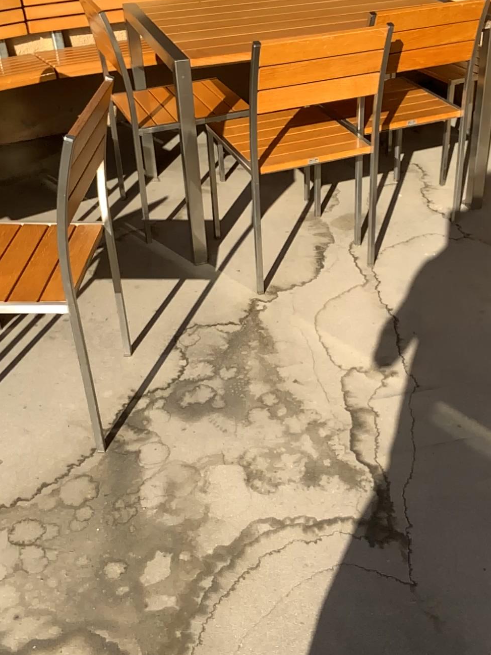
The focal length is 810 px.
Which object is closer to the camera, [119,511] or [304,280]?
[119,511]

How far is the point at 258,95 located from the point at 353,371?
857 millimetres

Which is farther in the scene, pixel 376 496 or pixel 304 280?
pixel 304 280

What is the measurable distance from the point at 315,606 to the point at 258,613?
0.39 ft

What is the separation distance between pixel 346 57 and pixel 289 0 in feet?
3.21

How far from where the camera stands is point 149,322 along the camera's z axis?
265 cm

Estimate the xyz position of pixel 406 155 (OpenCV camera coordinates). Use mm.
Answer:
(757, -808, 3755)

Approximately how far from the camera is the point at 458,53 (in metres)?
2.70

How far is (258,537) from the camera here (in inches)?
73.7

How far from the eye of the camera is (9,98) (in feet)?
12.8

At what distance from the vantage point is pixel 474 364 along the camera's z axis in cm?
237

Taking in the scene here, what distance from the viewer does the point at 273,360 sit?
2.45m

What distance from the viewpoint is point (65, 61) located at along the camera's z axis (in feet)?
11.9

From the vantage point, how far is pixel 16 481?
6.79ft

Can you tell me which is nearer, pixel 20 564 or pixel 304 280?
pixel 20 564

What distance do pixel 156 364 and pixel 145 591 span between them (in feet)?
2.71

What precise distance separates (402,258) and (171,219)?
37.6 inches

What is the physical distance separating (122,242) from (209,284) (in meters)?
0.51

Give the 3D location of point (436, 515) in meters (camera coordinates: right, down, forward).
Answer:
(0.45, 0.44, 1.89)

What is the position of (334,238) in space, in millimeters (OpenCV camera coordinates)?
(341, -339, 3077)

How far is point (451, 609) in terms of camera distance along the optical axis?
1.68m
